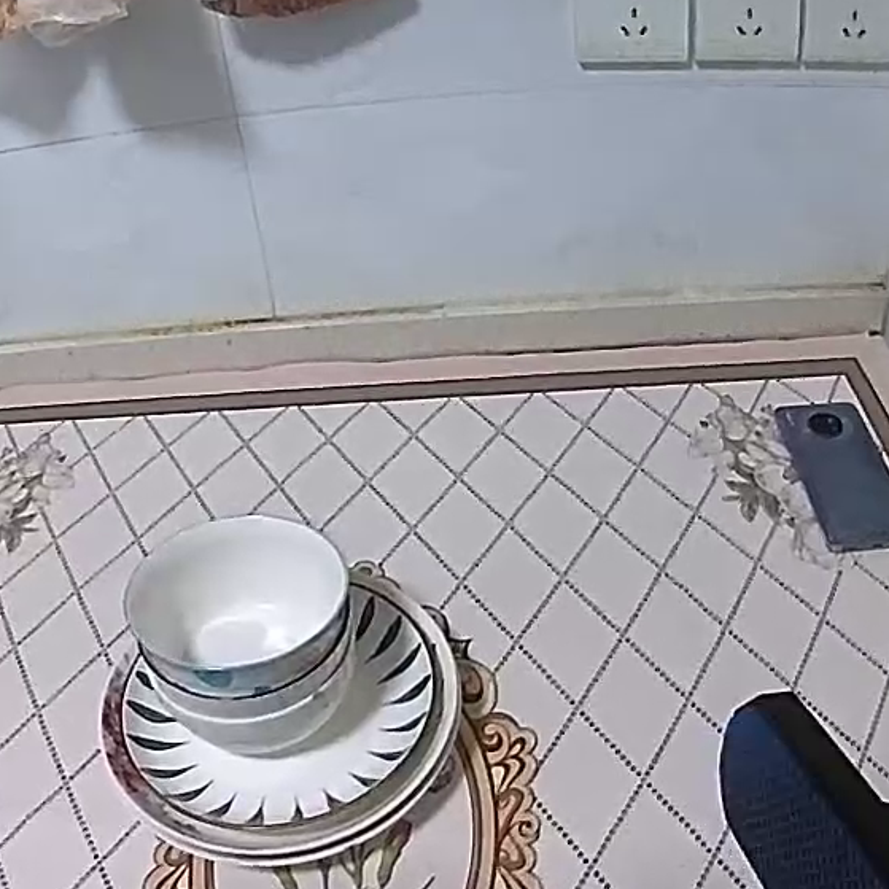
Operator: How wide is the white bowl seen at (x=239, y=611), for grasping purposes?
(a) 5.2 centimetres
(b) 11.4 centimetres
Robot: b
Operator: Please estimate how far the white bowl seen at (x=239, y=611) lies from the phone seen at (x=857, y=503).
(a) 14.8 centimetres
(b) 43.6 centimetres
(c) 25.4 centimetres
(d) 8.7 centimetres
Robot: b
Operator: Which has the larger distance to the camera, the phone seen at (x=857, y=503) or the white bowl seen at (x=239, y=611)?
(a) the white bowl
(b) the phone
Robot: b
